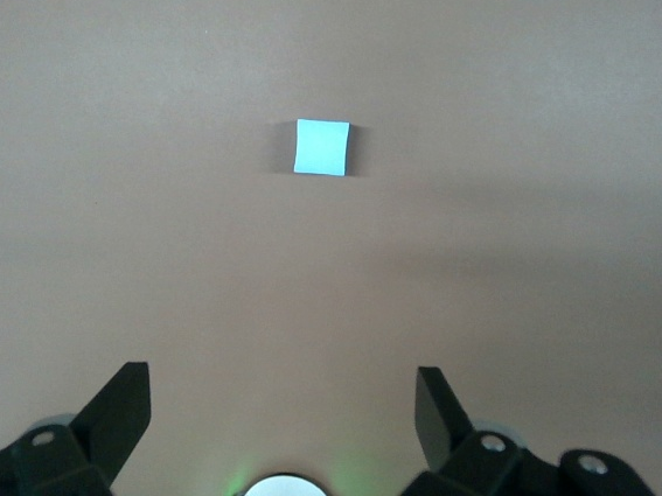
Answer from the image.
The estimated depth of the blue block at column 322, row 139 from the camera is 0.519 meters.
The true width of the blue block at column 322, row 139 is 0.056 meters.
